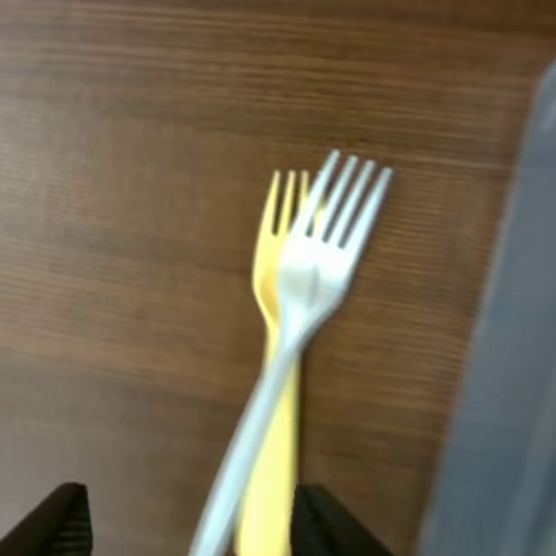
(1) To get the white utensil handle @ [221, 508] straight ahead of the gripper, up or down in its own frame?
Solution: The gripper should go down.
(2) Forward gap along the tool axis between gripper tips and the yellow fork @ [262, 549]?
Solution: 9.1 cm more.
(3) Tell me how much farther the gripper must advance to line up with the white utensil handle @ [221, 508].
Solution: About 10.1 cm along the axis.
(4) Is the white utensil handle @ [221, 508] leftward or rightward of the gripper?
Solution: Looks like right.
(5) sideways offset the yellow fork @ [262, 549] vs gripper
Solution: Around 2.8 cm to the right.
